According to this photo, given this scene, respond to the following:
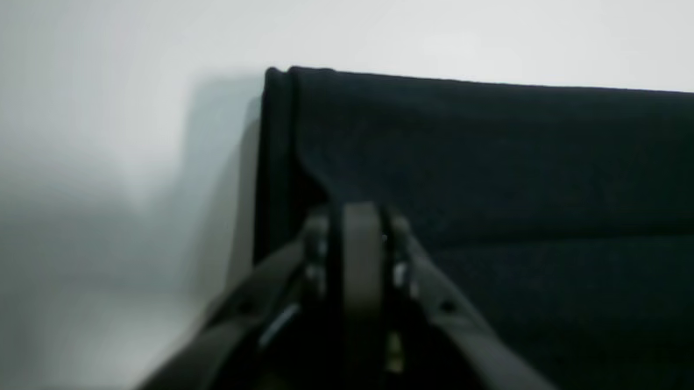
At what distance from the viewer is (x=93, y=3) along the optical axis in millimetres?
209

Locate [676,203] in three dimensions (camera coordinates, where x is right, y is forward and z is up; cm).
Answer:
(13.3, 19.1, -0.4)

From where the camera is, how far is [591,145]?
0.19 m

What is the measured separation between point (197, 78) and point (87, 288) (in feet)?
0.32

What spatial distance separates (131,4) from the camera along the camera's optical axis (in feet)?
0.69

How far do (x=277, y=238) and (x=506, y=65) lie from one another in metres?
0.12

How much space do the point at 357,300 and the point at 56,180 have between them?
0.16m

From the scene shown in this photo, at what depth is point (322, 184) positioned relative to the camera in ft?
0.58

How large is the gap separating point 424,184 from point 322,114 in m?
0.05

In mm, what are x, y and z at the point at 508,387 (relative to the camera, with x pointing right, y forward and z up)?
(23, 64, -27)

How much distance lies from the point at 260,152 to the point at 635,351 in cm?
16.4

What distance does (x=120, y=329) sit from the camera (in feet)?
0.61

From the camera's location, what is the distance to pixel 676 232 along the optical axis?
0.19 meters

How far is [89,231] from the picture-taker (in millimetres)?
193

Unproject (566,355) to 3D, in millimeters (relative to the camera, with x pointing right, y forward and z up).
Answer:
(84, 175, -61)

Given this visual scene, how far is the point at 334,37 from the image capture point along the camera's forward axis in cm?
20.8

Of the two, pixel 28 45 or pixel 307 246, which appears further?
pixel 28 45

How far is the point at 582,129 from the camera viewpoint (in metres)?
0.20

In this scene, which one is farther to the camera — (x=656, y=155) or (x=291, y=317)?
(x=656, y=155)

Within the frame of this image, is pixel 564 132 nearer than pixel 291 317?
No

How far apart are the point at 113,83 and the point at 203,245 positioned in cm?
7.8
